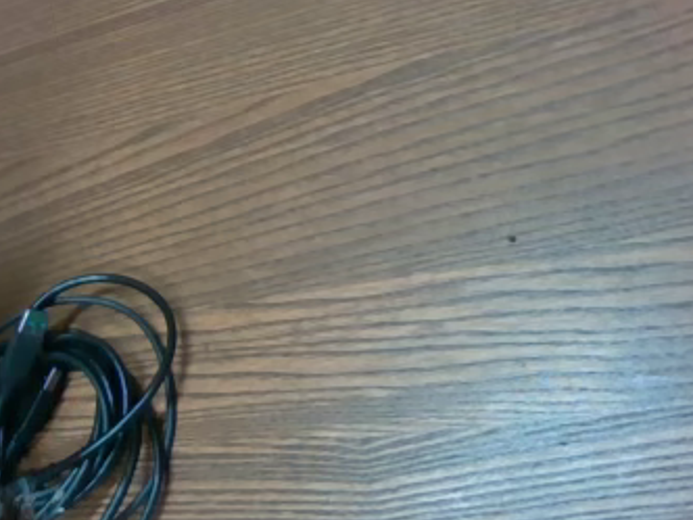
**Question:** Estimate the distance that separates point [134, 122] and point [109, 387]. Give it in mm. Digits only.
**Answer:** 165

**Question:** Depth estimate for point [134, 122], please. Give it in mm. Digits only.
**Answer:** 416

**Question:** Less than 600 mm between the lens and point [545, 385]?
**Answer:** yes

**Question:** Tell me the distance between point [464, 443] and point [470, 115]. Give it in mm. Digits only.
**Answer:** 159

